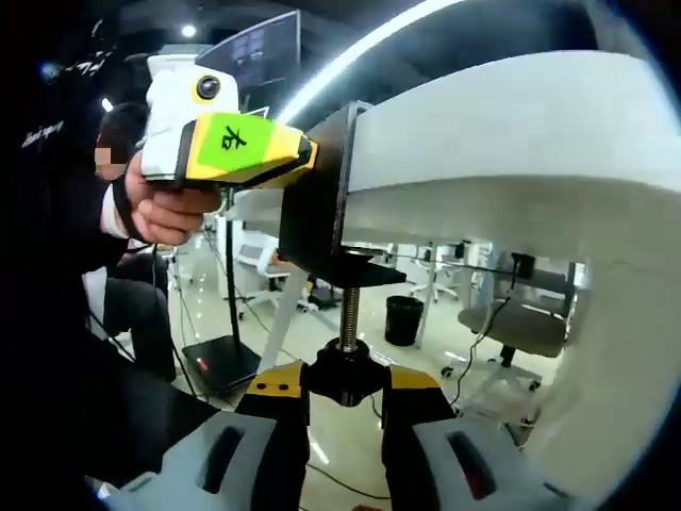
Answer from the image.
Give me the range from the camera to the point at (x=193, y=297).
A. 854mm
B. 3480mm
C. 423mm
D. 1724mm
D
Give me the range from the camera to the point at (x=358, y=66).
A. 2293mm
B. 3838mm
A
Give me the range from the camera to the point at (x=231, y=80).
A. 28mm
B. 73mm
C. 46mm
D. 118mm
D
Give me the range from the camera to the point at (x=370, y=324).
A. 1066mm
B. 1730mm
C. 2810mm
B
Give me the range from the camera to the point at (x=486, y=379).
A. 906mm
B. 585mm
A
Give me the range from the camera to the point at (x=510, y=398).
A. 719mm
B. 1320mm
A
Give the depth of the point at (x=481, y=400) relative to the camera.
A. 754mm
B. 1524mm
A
How far does the point at (x=486, y=379) sit from the point at (x=481, y=400)?
A. 192mm
B. 108mm
A
